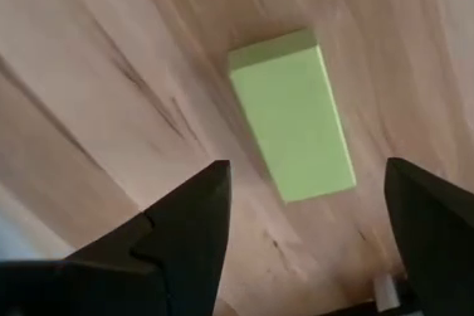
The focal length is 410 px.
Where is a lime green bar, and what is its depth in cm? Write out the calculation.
Location: (292, 115)
Edge pixels: (251, 130), (336, 106)
Apparent span = √((336 - 251)² + (130 - 106)²) = 88 px
Real span ≈ 2.9 cm
Depth = focal length · real span / apparent span = 410 · 2.9 / 88 = 13.5 cm
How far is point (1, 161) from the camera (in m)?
0.16
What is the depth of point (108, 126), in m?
0.15
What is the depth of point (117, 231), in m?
0.07
